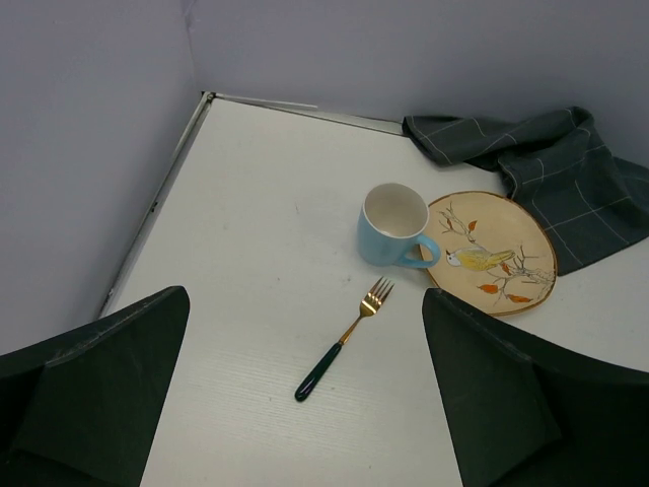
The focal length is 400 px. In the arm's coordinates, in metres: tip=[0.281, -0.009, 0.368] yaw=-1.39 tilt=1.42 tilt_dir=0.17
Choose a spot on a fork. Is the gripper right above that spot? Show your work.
Fork: at (375, 298)
Going straight down, the gripper lands at: (291, 420)
Gap right in the picture: about 0.105 m
Gap up in the picture: about 0.152 m
Picture right, in the arm's axes = (cos(yaw), sin(yaw)) = (cos(-1.39), sin(-1.39)) = (0.180, -0.984)
Picture up, in the arm's axes = (-sin(yaw), cos(yaw)) = (0.984, 0.180)
Move = gap right * picture right + gap up * picture up = 0.105 * (0.180, -0.984) + 0.152 * (0.984, 0.180) = (0.168, -0.076) m
Target = tip + move = (0.281, -0.009) + (0.168, -0.076) = (0.449, -0.085) m
Length of the move = sqrt(0.168^2 + (-0.076)^2) = 0.184 m
Lined up (within 0.02 m)? 0.184 >= 0.02, so no
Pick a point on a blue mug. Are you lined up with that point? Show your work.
Blue mug: at (392, 220)
Going straight down, the gripper lands at: (291, 420)
Gap right in the picture: about 0.127 m
Gap up in the picture: about 0.249 m
Picture right, in the arm's axes = (cos(yaw), sin(yaw)) = (cos(-1.39), sin(-1.39)) = (0.180, -0.984)
Picture up, in the arm's axes = (-sin(yaw), cos(yaw)) = (0.984, 0.180)
Move = gap right * picture right + gap up * picture up = 0.127 * (0.180, -0.984) + 0.249 * (0.984, 0.180) = (0.268, -0.080) m
Target = tip + move = (0.281, -0.009) + (0.268, -0.080) = (0.549, -0.089) m
Length of the move = sqrt(0.268^2 + (-0.080)^2) = 0.280 m
Lined up (within 0.02 m)? 0.280 >= 0.02, so no
